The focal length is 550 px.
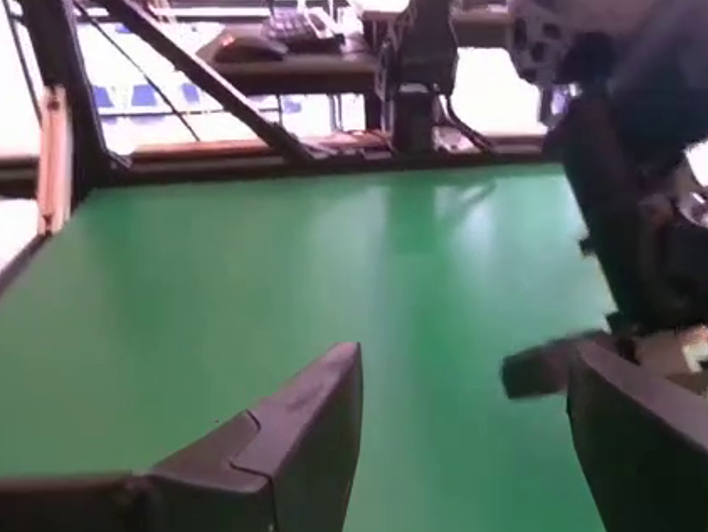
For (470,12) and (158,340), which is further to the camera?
(470,12)

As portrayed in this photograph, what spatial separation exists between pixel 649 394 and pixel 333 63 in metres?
0.980

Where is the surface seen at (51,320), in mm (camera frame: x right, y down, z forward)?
(-205, 37, 398)

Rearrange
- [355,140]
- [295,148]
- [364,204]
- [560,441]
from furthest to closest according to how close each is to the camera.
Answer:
[355,140]
[295,148]
[364,204]
[560,441]

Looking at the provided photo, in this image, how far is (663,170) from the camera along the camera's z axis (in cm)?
21.7

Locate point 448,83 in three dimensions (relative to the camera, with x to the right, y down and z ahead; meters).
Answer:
(0.107, -0.204, 0.603)

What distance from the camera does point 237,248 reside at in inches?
19.13

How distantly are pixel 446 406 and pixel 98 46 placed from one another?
0.527m

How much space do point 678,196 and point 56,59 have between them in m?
0.568

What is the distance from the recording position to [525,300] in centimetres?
39.4

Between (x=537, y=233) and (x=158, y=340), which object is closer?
(x=158, y=340)

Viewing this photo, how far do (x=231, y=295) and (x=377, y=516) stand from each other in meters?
0.217

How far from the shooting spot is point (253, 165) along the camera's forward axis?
24.91 inches

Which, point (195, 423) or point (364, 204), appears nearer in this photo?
point (195, 423)

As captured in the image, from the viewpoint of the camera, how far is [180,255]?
47.7 centimetres

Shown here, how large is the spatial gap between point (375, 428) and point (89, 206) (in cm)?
42.1

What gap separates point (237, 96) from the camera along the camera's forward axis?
1.975ft

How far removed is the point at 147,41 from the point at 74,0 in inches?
2.69

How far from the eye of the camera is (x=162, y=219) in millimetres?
542

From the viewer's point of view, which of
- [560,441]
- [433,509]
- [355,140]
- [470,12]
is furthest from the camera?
[470,12]

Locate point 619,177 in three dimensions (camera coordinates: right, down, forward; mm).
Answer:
(117, -39, 227)

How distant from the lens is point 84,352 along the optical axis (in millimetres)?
365

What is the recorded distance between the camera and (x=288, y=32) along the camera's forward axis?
1.046m
